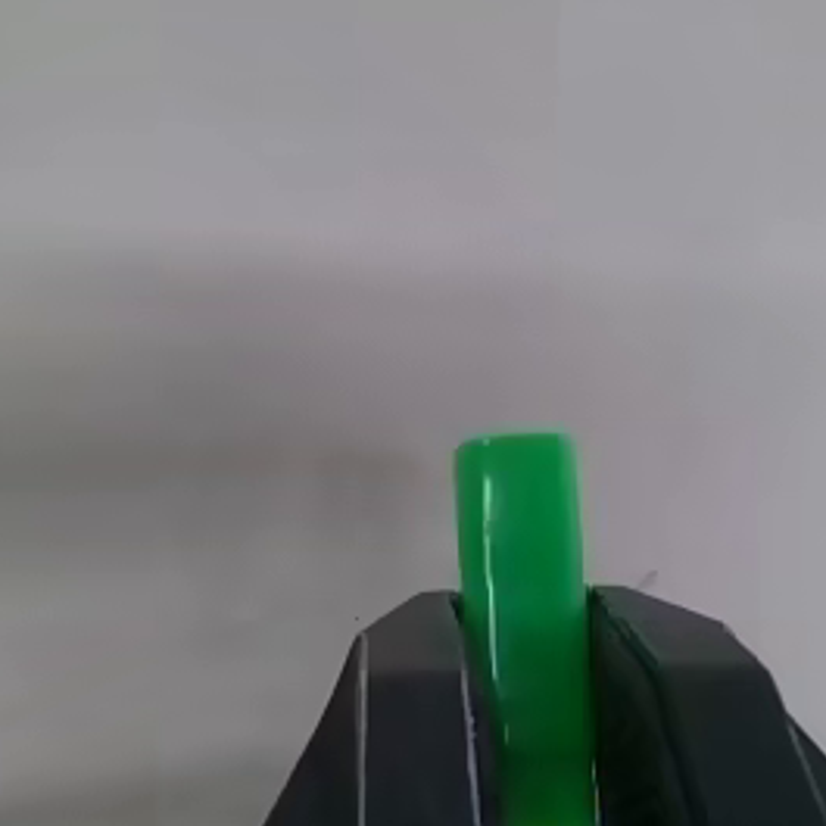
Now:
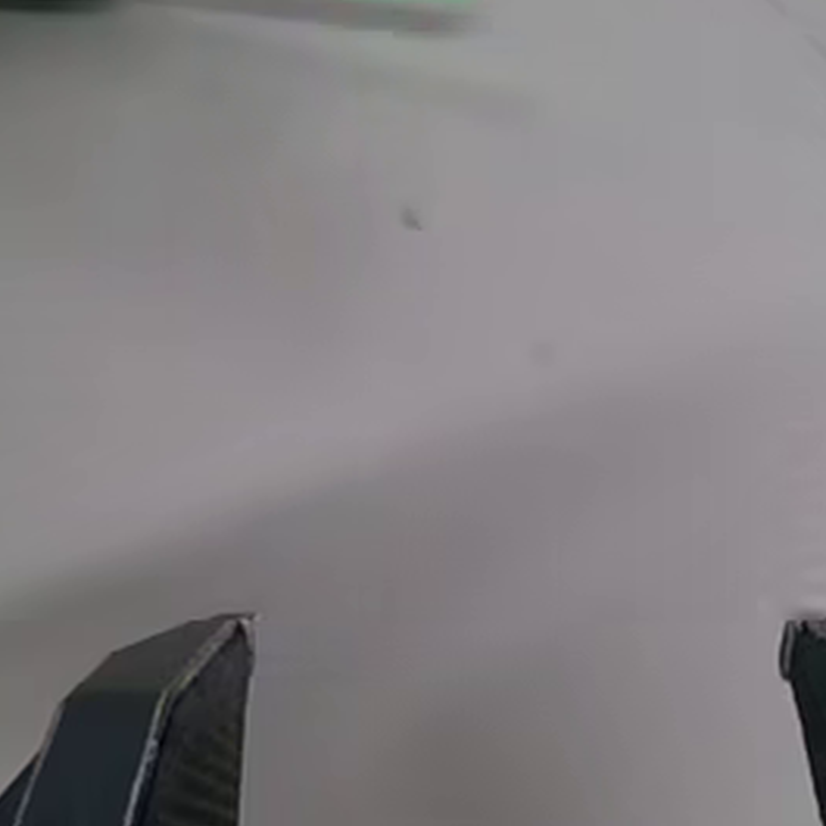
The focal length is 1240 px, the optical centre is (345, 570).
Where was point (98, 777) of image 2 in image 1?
on the gripper
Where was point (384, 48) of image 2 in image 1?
out of view
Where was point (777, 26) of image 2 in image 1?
out of view
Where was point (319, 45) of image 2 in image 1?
out of view
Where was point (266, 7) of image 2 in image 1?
out of view
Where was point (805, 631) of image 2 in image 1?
on the gripper
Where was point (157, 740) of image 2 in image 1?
on the gripper
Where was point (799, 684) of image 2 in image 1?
on the gripper
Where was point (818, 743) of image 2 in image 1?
on the gripper
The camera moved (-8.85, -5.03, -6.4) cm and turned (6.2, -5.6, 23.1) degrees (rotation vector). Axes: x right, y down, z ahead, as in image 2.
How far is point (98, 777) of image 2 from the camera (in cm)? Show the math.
Match in image 1: it moves with the camera, so can't triangulate
Depth ≈ 7.0 cm
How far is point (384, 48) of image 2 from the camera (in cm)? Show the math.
Match in image 1: out of view, so can't triangulate
Depth ≈ 30.7 cm
